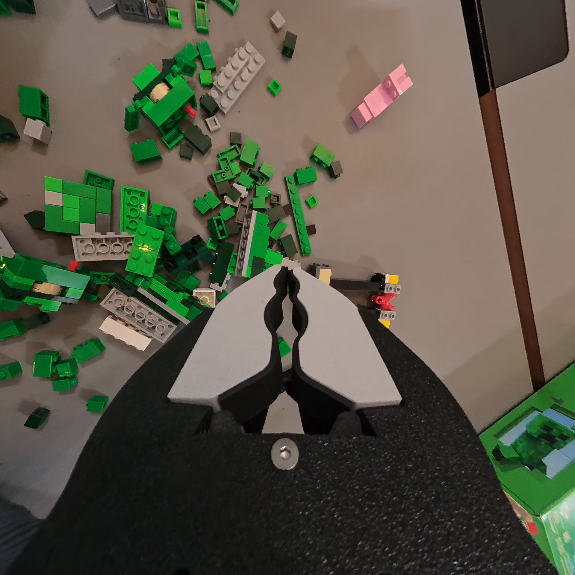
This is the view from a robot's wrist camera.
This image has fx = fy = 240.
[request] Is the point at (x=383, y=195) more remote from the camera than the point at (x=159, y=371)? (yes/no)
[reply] Yes
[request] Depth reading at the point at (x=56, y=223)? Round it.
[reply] Approximately 15 cm
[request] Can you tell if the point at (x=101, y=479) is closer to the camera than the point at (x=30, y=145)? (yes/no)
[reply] Yes
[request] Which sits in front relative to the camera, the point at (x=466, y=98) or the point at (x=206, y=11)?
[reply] The point at (x=206, y=11)
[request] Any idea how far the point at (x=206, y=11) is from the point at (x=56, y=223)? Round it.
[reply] Approximately 17 cm
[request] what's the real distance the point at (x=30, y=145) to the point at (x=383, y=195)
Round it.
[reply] Approximately 26 cm
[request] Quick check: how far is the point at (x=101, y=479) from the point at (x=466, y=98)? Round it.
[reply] Approximately 34 cm
